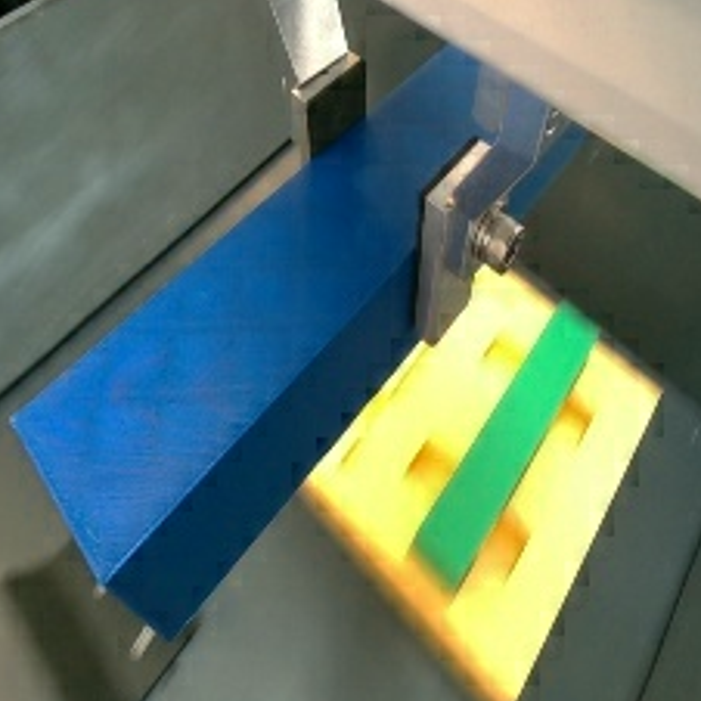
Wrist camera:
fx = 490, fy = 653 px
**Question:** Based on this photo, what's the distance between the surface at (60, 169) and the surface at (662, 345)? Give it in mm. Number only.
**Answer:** 596

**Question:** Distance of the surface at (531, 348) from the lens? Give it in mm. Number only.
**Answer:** 386

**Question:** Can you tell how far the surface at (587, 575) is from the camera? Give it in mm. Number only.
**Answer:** 387

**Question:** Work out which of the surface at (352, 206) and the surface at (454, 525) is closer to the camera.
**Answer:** surface at (352, 206)

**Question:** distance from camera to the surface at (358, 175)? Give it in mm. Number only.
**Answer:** 147

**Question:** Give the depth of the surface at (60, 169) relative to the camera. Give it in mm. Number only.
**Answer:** 483

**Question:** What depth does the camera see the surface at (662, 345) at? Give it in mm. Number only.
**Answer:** 446

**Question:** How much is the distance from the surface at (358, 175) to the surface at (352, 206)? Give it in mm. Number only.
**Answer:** 10

